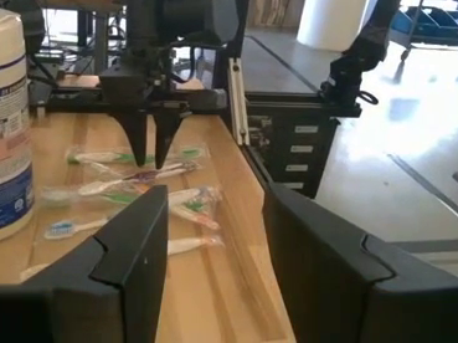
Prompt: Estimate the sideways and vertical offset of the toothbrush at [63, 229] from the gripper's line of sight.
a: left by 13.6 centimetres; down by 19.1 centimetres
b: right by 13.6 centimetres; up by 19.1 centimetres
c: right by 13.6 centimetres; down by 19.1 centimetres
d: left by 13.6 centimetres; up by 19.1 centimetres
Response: a

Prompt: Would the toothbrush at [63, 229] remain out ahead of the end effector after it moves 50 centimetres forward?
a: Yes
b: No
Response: b

